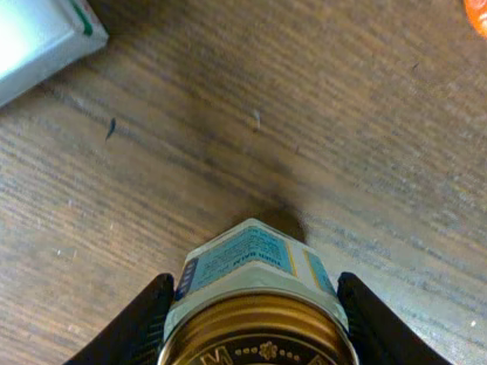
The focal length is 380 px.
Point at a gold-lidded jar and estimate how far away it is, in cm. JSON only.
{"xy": [261, 330], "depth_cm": 6.5}
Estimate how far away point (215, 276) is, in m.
0.079
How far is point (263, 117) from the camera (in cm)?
11.2
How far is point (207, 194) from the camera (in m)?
0.113
